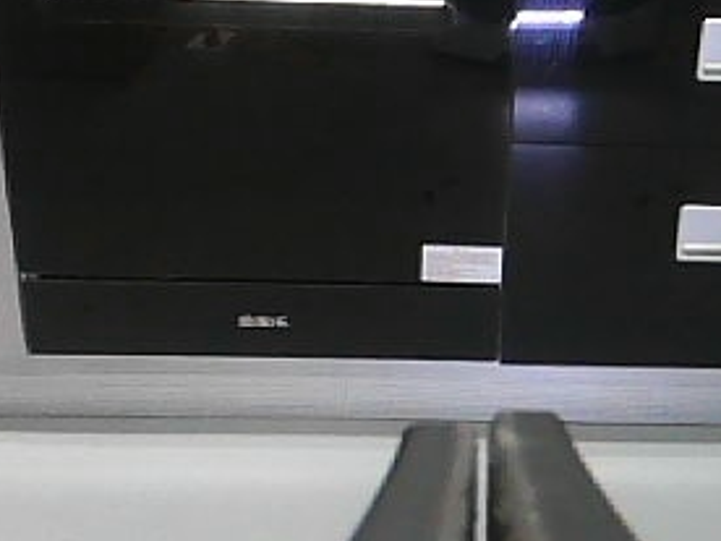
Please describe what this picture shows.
The picture shows a glossy black panelled appliance or cabinet front with a silver-grey frame above a white surface, with the dark jaws of a gripper visible at the bottom edge.
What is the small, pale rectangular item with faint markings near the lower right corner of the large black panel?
It appears to be a label or sticker.
What's the camera's distance to pixel (126,521)? Answer in feet. Number only.
5.1
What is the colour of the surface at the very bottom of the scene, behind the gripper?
White or pale grey.
Quick one: depth of pixel (701,484)? Answer in feet. Number only.
5.3
camera to pixel (638,246) distance pls
Answer in feet. Number only.
5.2
Find the depth of the point seen at (244,103). Answer in feet. Number only.
4.9
